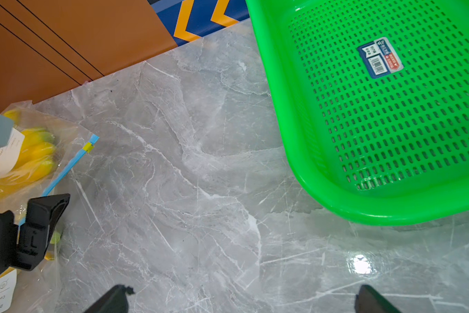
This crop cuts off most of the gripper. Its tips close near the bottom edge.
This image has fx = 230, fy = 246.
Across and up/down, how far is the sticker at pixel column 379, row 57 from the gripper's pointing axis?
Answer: 0.169 metres to the right, then 0.070 metres up
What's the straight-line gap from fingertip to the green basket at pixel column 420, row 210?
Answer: 0.117 metres
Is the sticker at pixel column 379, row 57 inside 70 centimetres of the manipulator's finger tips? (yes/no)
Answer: yes
